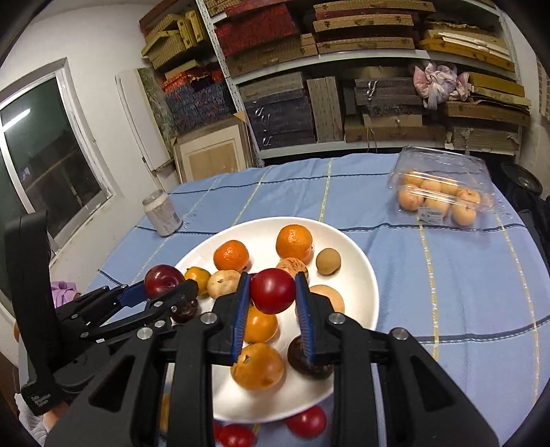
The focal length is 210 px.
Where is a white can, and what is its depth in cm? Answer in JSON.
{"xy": [159, 210], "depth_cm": 39.1}
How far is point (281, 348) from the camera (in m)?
0.180
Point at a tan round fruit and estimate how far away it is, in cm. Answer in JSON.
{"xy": [327, 261], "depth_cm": 22.1}
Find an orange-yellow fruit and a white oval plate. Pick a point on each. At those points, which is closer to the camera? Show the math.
Orange-yellow fruit: at (295, 239), depth ≈ 23.5 cm
White oval plate: at (296, 393), depth ≈ 13.2 cm
Comparison: 13.2 < 23.5
Answer: white oval plate
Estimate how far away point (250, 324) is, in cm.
17.4
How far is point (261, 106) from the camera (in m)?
1.134
